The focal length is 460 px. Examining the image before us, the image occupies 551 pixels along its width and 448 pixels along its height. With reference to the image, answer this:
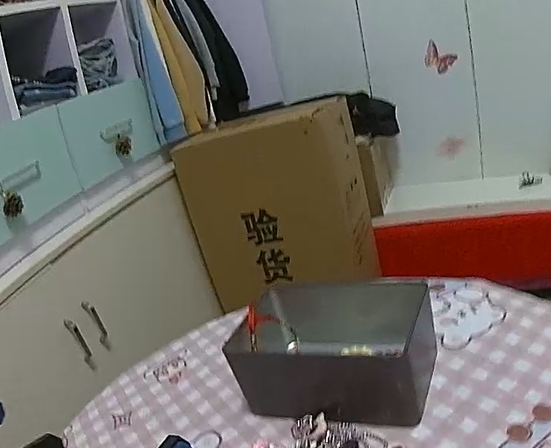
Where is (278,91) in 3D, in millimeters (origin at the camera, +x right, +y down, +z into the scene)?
(-4, -515, 1750)

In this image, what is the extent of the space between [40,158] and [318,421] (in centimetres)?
95.7

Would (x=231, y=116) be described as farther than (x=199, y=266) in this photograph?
Yes

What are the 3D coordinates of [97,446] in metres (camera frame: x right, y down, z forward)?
(-0.178, 0.194, 0.376)

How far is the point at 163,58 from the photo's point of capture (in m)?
1.362

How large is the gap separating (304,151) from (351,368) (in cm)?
89.2

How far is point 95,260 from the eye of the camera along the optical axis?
1.007m

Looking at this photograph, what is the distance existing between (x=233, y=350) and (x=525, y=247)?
1340 millimetres

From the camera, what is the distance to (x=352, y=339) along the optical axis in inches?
15.60

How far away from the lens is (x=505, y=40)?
145.6 cm

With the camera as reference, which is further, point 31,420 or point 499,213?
point 499,213

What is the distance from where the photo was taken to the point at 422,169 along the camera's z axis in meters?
1.760

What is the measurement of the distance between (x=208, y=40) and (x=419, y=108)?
82.5 centimetres

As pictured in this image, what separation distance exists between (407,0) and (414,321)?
1.570 metres

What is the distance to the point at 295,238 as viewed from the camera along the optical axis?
1.250 m

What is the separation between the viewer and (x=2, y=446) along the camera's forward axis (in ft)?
2.204

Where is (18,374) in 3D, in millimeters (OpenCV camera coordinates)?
(-506, 250, 751)

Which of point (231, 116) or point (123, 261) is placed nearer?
point (123, 261)

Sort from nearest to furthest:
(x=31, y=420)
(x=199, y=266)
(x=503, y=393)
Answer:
(x=503, y=393) < (x=31, y=420) < (x=199, y=266)

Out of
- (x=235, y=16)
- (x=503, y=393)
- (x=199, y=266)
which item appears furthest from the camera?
(x=235, y=16)

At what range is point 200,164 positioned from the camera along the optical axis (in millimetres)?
1246

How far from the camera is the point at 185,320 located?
1278 millimetres

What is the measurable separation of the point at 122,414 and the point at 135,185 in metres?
0.928
